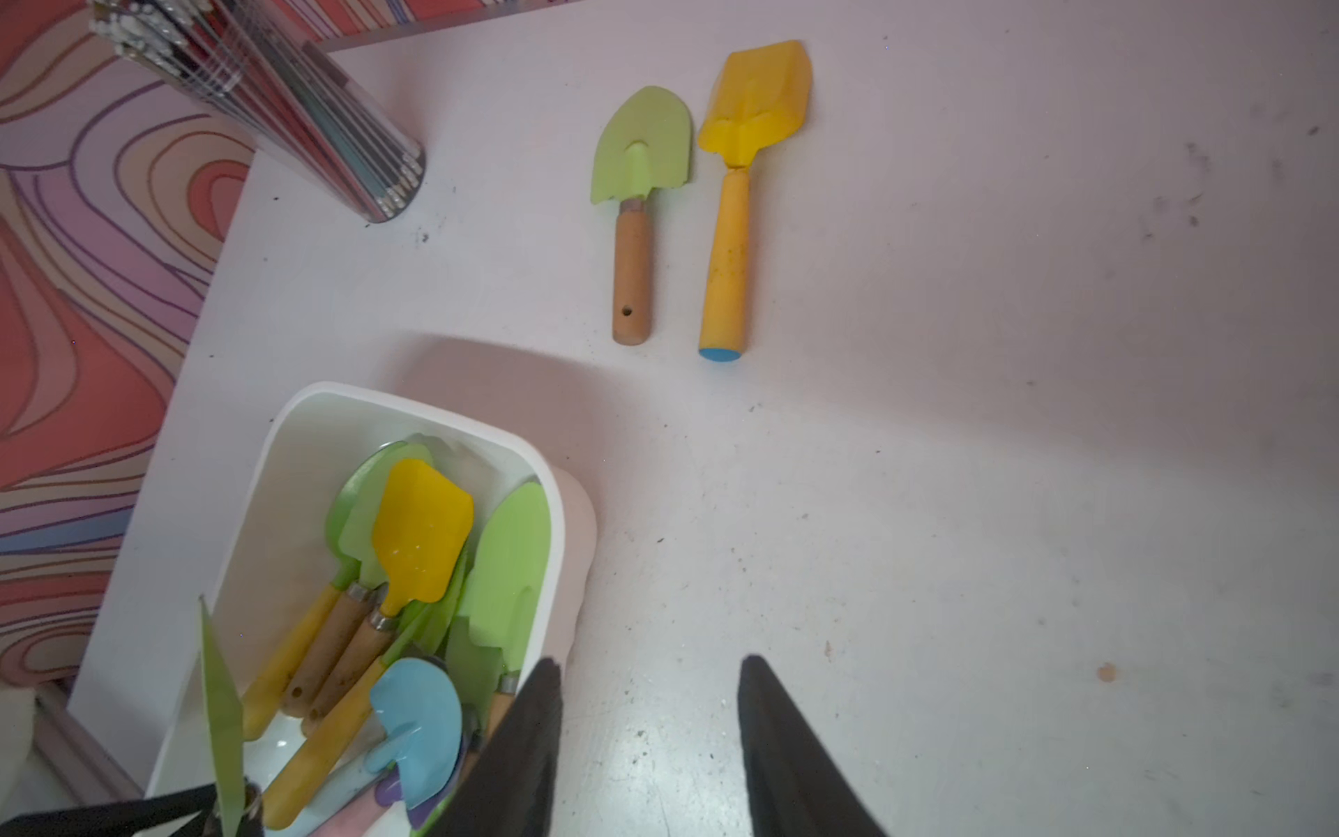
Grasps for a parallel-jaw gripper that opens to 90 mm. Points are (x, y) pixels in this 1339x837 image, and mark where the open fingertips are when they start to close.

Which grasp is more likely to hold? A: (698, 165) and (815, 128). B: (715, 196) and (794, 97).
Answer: A

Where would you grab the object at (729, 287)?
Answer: [[712, 197], [774, 197]]

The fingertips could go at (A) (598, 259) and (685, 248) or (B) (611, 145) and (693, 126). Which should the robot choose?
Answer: A

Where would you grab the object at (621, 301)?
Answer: [[587, 225], [671, 211]]

